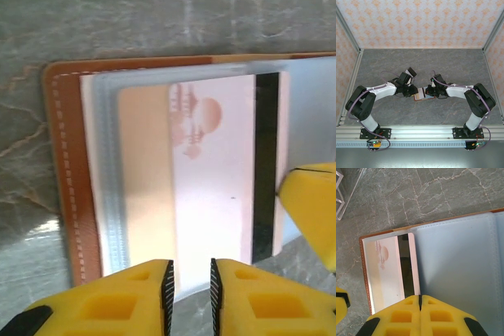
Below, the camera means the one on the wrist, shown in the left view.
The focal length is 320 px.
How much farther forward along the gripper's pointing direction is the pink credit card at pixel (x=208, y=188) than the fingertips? 3.6 centimeters ahead.
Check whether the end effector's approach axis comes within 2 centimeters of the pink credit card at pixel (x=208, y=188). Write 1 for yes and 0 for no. 1
